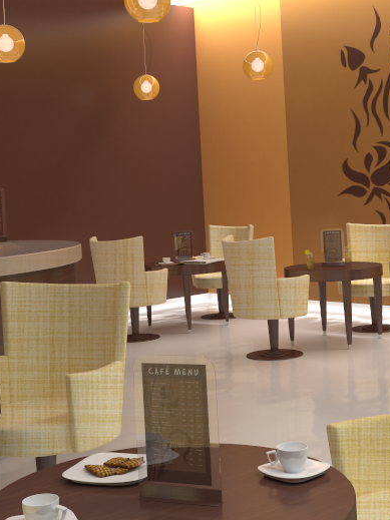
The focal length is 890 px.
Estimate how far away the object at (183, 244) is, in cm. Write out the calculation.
Edges: (182, 231), (184, 260)
Real span ~ 31.0 cm
Span in pixels = sqrt((184 - 182)**2 + (260 - 231)**2) = 29 px
Depth = focal length * real span / span in pixels = 890 * 31.0 / 29 = 951.4 cm
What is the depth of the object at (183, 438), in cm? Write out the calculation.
Edges: (173, 355), (181, 501)
Real span ~ 33.8 cm
Span in pixels = sqrt((181 - 173)**2 + (501 - 355)**2) = 146 px
Depth = focal length * real span / span in pixels = 890 * 33.8 / 146 = 206.0 cm
